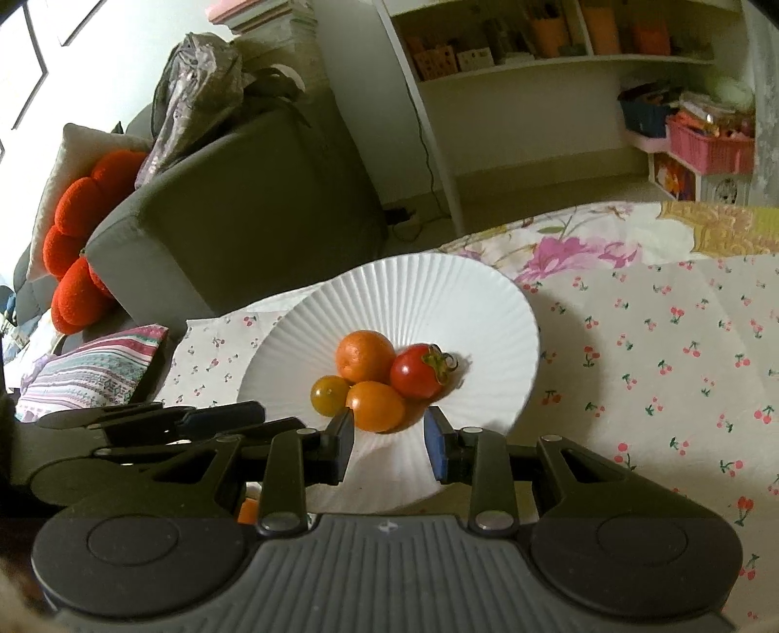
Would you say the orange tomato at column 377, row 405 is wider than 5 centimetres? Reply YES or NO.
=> NO
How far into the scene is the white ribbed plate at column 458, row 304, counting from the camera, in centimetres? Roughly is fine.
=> Approx. 26 centimetres
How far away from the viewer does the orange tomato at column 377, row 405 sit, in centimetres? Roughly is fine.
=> Approx. 22 centimetres
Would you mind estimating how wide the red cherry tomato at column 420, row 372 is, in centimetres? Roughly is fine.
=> Approx. 4 centimetres
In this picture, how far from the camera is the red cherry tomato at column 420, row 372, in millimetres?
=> Approx. 218 millimetres
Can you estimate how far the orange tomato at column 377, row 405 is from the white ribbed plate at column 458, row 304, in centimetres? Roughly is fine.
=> Approx. 10 centimetres
